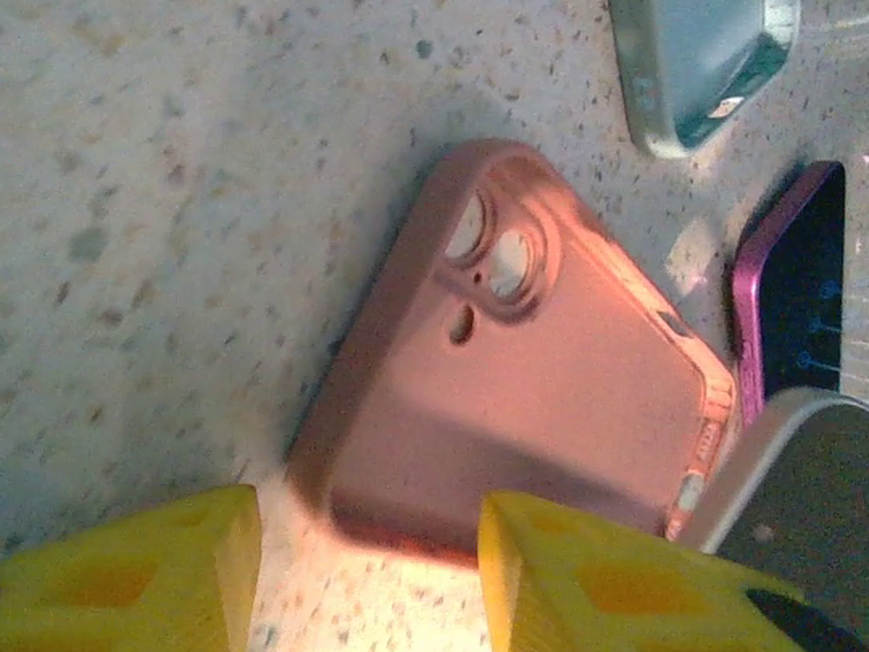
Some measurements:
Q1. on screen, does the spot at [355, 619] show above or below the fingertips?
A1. below

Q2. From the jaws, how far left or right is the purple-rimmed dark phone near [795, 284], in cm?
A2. right by 14.1

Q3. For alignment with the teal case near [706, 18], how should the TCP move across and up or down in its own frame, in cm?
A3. right by 8.5, up by 6.3

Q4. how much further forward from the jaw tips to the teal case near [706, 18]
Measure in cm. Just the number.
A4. 10.5

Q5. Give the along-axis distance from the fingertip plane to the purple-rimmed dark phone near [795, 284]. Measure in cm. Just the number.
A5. 12.0

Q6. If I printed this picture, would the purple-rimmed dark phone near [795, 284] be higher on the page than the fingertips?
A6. yes

